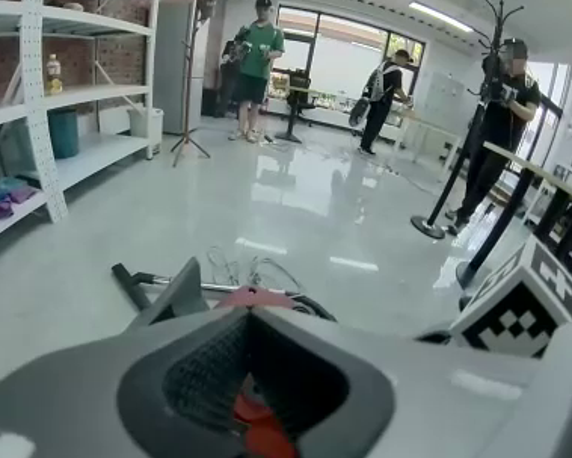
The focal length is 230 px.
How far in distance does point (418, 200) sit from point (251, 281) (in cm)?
195.1

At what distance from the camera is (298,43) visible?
4001mm

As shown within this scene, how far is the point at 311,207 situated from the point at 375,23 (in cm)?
485.7

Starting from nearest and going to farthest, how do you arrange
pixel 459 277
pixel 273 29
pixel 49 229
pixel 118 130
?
pixel 49 229, pixel 459 277, pixel 118 130, pixel 273 29

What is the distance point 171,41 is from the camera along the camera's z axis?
163.7cm

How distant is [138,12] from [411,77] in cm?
527.1

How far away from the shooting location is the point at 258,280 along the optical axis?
0.897m

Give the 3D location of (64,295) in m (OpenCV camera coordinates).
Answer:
(-0.752, 0.258, 0.568)

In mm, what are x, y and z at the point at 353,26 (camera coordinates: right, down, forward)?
(1571, -4108, 3671)

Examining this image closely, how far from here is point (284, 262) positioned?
1.028 metres

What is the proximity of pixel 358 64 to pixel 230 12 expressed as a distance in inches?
115.51

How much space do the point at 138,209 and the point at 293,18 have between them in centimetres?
516.4

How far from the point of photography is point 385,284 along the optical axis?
105.1 centimetres

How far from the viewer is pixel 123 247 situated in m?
0.831

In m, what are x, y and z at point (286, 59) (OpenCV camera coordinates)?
(0.104, -3.673, 4.224)

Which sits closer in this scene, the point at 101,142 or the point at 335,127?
the point at 101,142

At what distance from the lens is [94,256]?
29.22 inches

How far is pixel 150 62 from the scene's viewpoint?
1.158 metres

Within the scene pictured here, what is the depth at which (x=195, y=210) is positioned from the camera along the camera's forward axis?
3.866 feet

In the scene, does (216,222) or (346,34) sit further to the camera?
(346,34)

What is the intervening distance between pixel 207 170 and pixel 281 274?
1.110 metres

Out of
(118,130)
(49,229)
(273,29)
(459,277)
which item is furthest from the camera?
(273,29)

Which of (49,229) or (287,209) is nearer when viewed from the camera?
(49,229)
